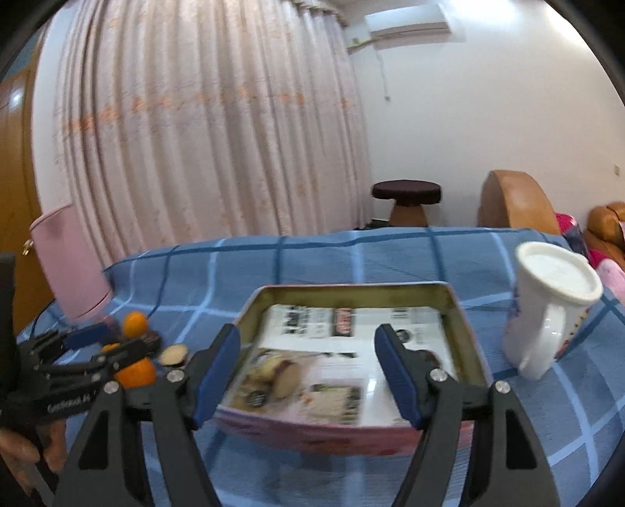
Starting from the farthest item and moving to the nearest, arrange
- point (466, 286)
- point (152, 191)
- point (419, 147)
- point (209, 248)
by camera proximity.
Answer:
point (419, 147), point (152, 191), point (209, 248), point (466, 286)

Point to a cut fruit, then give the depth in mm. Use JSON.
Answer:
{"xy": [279, 374], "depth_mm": 168}

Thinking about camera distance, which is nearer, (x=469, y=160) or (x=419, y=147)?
(x=469, y=160)

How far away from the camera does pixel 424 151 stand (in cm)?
191.4

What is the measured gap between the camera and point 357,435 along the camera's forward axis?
4.20 inches

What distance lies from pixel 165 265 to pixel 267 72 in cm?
148.9

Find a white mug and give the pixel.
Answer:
(547, 308)

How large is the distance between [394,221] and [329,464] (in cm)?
202.5

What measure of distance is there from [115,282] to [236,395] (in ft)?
1.421

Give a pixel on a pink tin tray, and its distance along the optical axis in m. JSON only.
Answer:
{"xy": [467, 343], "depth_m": 0.149}

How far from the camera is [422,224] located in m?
1.865

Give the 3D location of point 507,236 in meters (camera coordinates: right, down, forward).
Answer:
(0.289, -0.044, 0.249)

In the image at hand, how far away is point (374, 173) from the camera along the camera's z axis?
2.318 metres

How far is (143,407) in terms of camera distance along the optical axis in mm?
53

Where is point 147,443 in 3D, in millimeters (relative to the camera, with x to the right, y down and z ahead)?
(-135, 152, 129)

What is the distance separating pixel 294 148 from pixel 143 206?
1.074 meters

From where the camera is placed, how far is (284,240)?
1.113 feet

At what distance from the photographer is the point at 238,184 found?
1.304 metres

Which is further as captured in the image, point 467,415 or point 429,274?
point 429,274

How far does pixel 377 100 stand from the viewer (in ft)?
6.181
